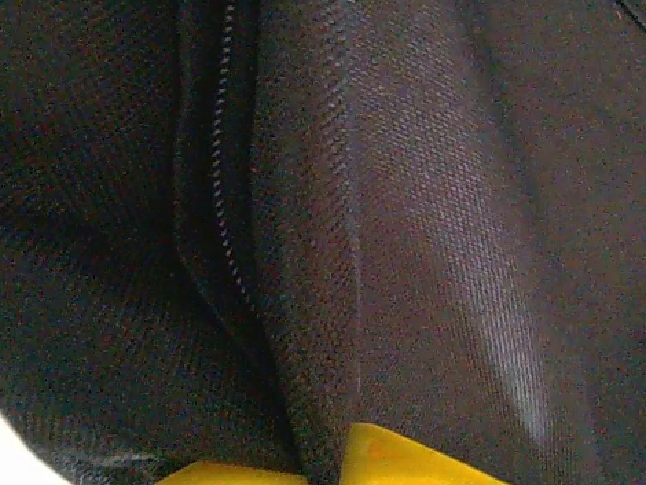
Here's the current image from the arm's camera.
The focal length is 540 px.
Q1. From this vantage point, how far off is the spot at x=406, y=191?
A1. about 11.7 centimetres

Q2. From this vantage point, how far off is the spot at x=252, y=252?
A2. about 8.2 centimetres

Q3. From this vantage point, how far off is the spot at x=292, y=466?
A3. about 7.4 centimetres

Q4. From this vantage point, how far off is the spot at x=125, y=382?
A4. about 7.6 centimetres

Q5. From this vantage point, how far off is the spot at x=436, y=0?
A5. about 11.6 centimetres

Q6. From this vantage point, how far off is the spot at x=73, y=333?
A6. about 7.6 centimetres

